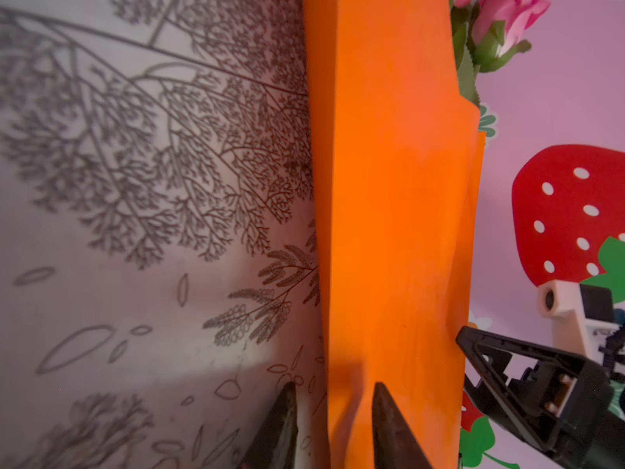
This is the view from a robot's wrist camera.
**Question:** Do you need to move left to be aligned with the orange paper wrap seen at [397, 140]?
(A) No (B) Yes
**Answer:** A

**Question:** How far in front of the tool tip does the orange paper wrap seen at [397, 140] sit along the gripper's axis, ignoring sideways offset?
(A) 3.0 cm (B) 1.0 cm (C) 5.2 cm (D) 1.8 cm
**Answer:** C

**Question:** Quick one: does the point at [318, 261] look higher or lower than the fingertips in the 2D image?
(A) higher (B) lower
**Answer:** A

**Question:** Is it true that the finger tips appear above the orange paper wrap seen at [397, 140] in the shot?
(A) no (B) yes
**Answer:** A

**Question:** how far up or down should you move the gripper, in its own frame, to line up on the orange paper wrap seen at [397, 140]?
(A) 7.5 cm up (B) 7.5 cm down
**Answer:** A

